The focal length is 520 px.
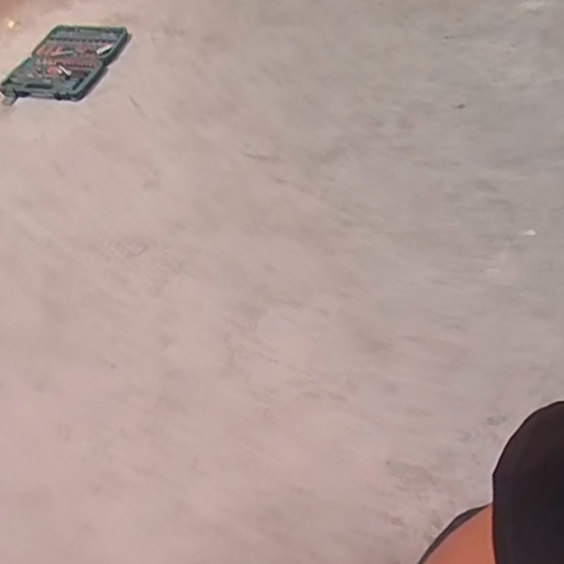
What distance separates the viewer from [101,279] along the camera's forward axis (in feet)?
3.530

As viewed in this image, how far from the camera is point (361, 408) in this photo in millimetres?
885

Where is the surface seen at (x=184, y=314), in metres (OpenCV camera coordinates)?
(-0.193, 0.064, 1.021)

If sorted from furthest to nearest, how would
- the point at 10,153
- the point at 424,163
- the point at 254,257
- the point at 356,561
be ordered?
the point at 10,153, the point at 424,163, the point at 254,257, the point at 356,561

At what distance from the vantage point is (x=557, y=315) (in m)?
0.961

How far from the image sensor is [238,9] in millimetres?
1646

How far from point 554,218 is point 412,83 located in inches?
21.95

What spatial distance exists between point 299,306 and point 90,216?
1.772 ft

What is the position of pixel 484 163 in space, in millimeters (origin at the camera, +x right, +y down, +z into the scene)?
(477, -280, 1218)

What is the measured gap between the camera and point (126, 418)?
89.5 centimetres

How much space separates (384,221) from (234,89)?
62.8 centimetres

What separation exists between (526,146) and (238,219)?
0.701 m

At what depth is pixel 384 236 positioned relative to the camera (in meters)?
1.101

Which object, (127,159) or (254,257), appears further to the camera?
(127,159)

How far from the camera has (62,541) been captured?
2.574ft

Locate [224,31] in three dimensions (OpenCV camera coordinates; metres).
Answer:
(-0.174, -0.758, 1.563)

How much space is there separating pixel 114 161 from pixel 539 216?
1.000m

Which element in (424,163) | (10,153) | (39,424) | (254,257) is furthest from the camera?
(10,153)

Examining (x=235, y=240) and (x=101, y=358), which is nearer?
(x=101, y=358)

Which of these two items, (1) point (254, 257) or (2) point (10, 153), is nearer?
(1) point (254, 257)

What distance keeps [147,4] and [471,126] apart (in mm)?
1209

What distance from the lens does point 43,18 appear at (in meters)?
1.781

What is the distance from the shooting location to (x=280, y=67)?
1500 mm
